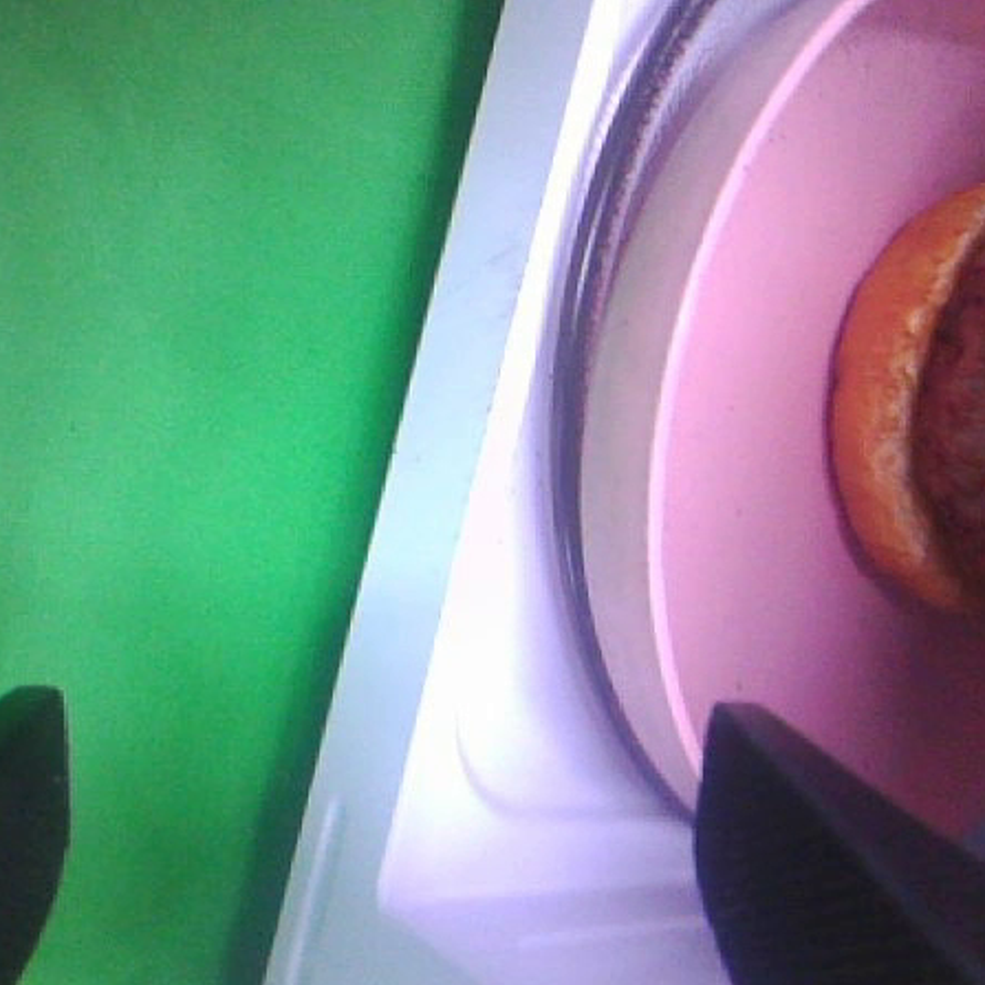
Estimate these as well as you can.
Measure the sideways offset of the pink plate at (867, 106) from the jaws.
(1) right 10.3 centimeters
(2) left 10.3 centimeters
(1)
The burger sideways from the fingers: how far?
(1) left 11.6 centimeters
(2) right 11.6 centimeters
(2)
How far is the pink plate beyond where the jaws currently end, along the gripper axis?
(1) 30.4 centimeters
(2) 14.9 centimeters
(2)
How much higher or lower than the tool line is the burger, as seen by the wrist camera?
Up 1.0 centimeters.
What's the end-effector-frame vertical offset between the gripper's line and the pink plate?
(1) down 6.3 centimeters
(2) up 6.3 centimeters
(2)
